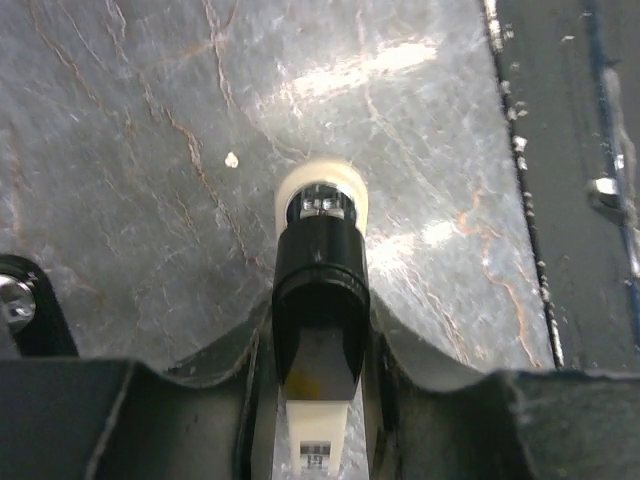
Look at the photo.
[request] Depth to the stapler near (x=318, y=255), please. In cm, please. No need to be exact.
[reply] 10 centimeters
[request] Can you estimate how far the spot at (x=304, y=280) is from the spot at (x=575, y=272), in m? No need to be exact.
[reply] 0.22 meters
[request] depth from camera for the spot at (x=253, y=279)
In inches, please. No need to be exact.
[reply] 8 inches
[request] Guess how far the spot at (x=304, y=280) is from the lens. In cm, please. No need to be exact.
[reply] 10 centimeters
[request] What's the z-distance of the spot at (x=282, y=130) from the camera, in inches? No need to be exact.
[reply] 8 inches
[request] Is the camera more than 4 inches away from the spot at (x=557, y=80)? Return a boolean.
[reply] true
